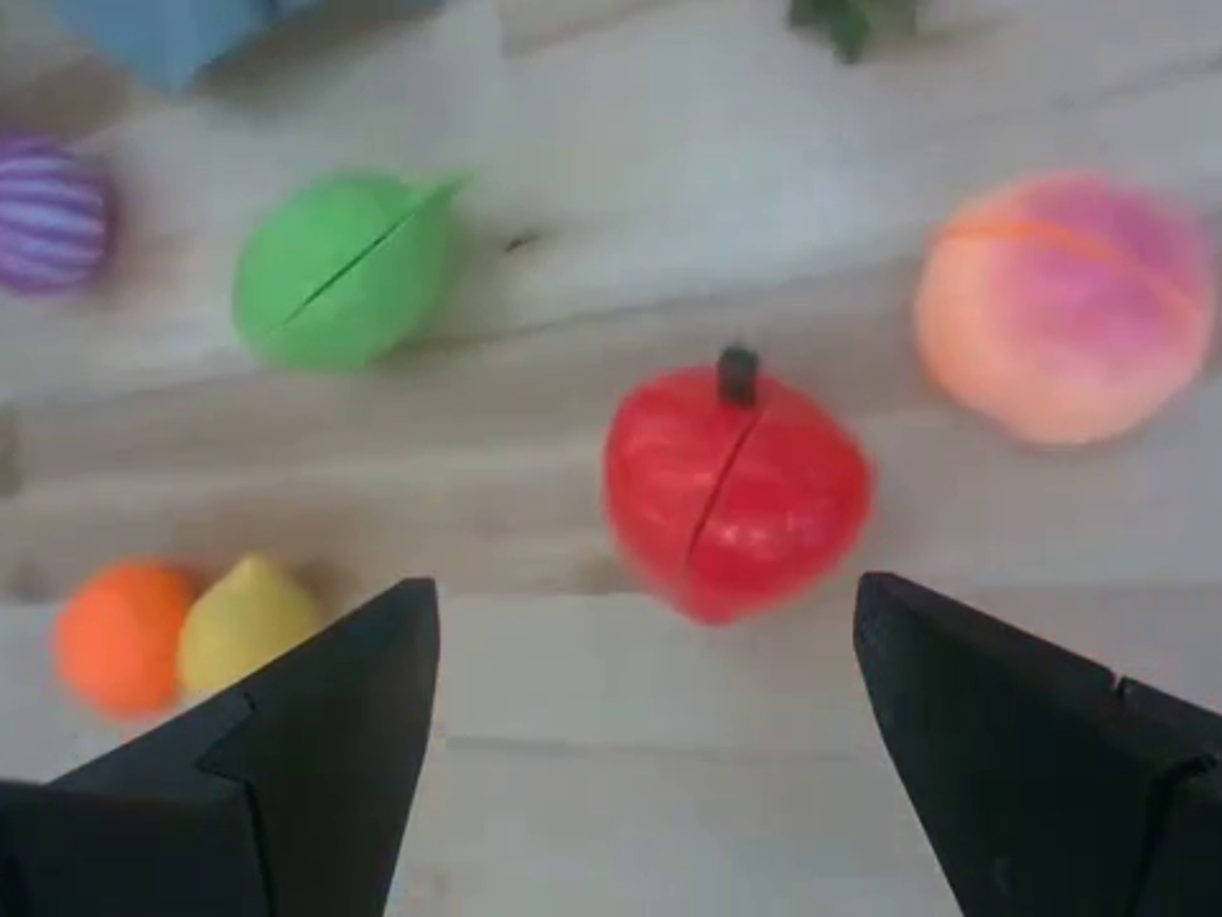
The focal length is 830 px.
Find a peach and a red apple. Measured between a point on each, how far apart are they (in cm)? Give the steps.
Peach: pixel (1065, 304), depth ≈ 15.1 cm
Red apple: pixel (734, 492), depth ≈ 16.9 cm
Difference across the image ≈ 6.7 cm
Depth difference = 16.9 − 15.1 = 1.8 cm
Total distance = √(difference across the image² + depth difference²) = √(6.7² + 1.8²) = 6.9 cm
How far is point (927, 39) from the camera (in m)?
0.195
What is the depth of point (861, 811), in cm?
21.2
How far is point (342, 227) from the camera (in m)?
0.213
